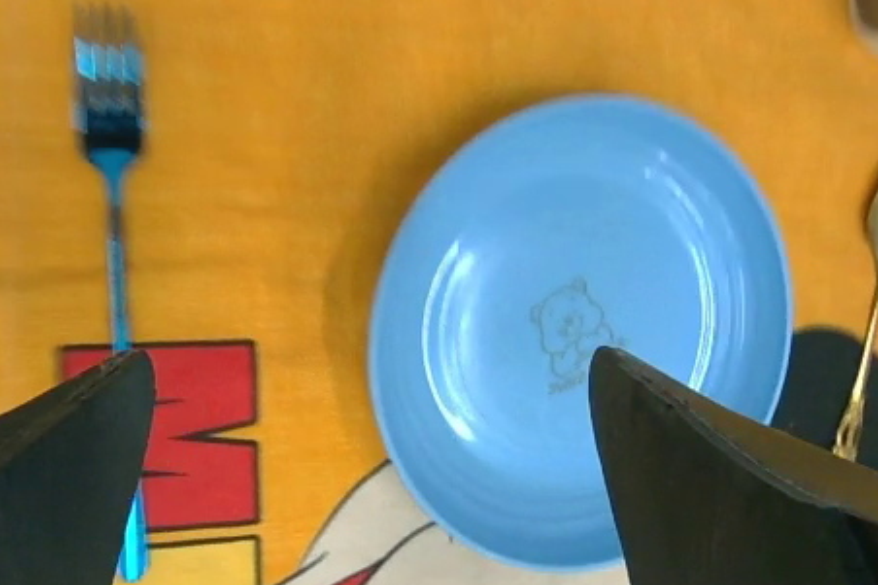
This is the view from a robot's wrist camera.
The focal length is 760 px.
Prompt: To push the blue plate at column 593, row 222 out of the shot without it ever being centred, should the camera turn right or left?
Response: Left.

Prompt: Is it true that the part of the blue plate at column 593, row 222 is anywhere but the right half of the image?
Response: No.

